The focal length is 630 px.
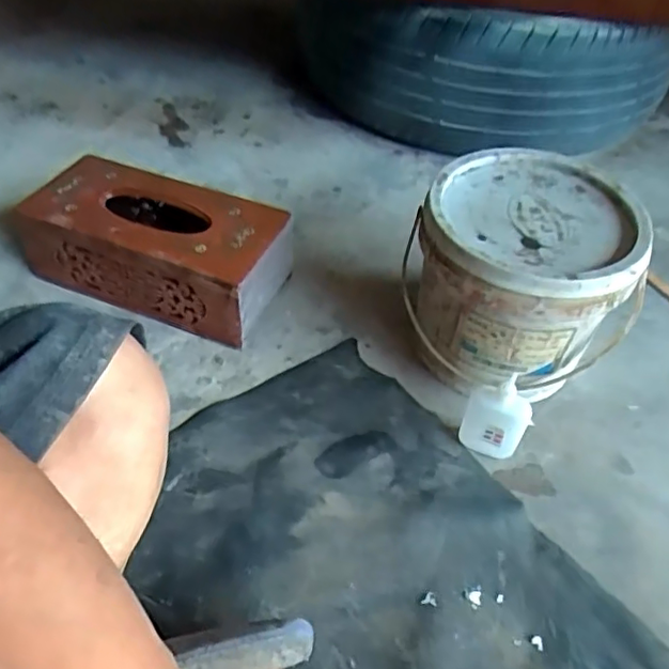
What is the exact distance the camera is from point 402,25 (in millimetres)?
795

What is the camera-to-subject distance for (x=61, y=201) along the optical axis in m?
0.65

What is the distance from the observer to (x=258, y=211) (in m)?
0.64

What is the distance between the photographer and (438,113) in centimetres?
84.8

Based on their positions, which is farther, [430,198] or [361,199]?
[361,199]

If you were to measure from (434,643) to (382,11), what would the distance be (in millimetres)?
711

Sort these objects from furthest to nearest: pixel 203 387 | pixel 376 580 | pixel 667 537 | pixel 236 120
pixel 236 120
pixel 203 387
pixel 667 537
pixel 376 580

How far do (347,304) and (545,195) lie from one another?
23.4 cm

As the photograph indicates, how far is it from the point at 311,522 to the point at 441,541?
10.6 cm

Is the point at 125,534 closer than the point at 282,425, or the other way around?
the point at 125,534

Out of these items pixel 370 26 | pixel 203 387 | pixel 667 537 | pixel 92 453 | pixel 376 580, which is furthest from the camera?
pixel 370 26

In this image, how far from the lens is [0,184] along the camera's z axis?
2.683ft

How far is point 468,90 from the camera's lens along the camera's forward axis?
0.81 metres

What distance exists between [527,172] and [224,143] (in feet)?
1.53

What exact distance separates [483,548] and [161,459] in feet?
0.94

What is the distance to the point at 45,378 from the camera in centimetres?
30.9

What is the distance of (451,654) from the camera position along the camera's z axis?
0.45 meters

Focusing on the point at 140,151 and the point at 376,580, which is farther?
the point at 140,151

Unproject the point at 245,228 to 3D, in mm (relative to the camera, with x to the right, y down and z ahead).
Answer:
(-88, -105, 620)

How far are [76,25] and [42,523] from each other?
118.6 cm

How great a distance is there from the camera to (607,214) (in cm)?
54.8

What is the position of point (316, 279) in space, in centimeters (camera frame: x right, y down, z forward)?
(-2.0, -6.3, 72.1)

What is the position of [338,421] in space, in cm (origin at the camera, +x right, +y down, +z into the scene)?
(0.4, 8.2, 58.7)
